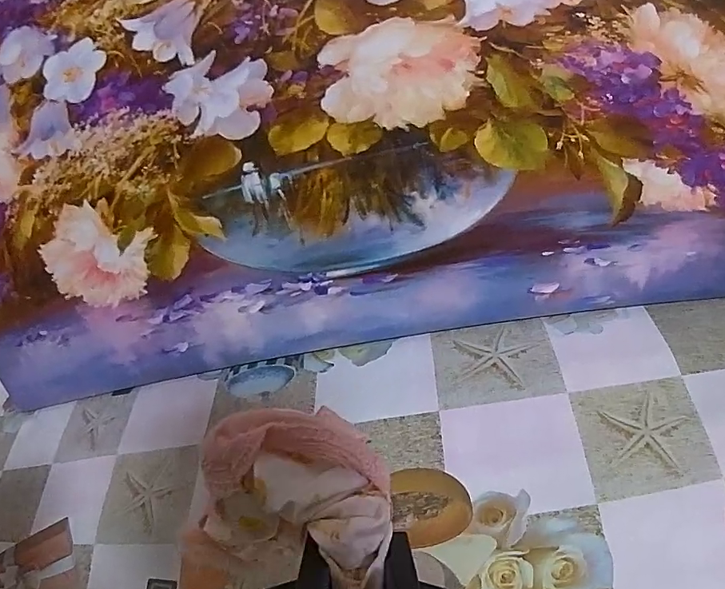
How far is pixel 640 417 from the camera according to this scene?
20.8 centimetres

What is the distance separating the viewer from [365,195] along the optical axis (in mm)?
252

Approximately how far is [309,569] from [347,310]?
0.194 metres

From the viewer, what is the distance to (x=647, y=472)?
0.186 m

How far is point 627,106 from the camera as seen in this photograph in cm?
21.7

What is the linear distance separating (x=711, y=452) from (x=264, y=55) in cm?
28.8

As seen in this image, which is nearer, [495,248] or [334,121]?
[334,121]

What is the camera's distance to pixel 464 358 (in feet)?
0.864

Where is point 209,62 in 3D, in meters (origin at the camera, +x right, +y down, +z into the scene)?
(-0.075, -0.124, 0.225)

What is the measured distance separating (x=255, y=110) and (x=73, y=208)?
5.01 inches

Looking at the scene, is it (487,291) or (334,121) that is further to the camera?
(487,291)

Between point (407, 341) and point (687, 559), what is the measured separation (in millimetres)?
190

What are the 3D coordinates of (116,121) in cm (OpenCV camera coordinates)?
(-13.3, -10.4, 23.9)

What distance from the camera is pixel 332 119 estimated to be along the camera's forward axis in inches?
9.30

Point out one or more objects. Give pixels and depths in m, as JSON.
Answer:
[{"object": "bunched pink floral cloth", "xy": [294, 486], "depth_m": 0.106}, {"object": "flower painting", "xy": [343, 92], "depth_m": 0.230}]

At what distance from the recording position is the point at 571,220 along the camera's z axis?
24.6cm

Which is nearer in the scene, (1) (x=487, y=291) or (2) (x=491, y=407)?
(2) (x=491, y=407)

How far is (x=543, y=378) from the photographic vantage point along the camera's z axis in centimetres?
24.0
